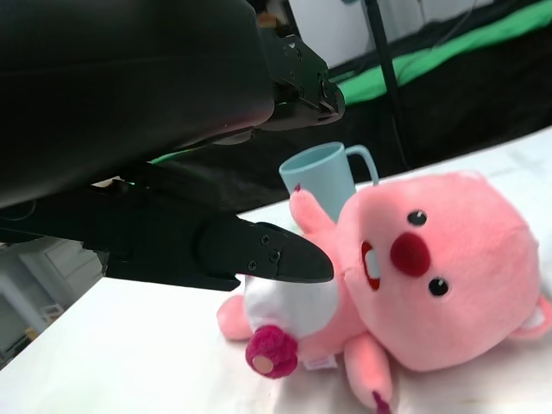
Query: Estimate the distance from the camera to pixel (462, 304).
A) 0.087 m
B) 0.170 m
Result: B)
Query: Order pixel (520, 93) and pixel (162, 78) by distance to the camera: which is closest?
A) pixel (162, 78)
B) pixel (520, 93)
Result: A)
Query: Need depth of pixel (161, 384) from the camera.
A) 0.436 m
B) 0.207 m
C) 0.634 m
D) 0.300 m
Result: D)
Query: What's the spatial distance between pixel (161, 384) and pixel (462, 304)?
A) 0.530 m
B) 1.083 m
C) 0.260 m
Result: C)
Query: Tell me the distance from the camera to pixel (478, 162).
A) 0.908 m
B) 0.462 m
Result: B)
Query: Does pixel (531, 220) appear closer to the camera than pixel (354, 270) in this picture?
A) No
B) Yes
Result: A)
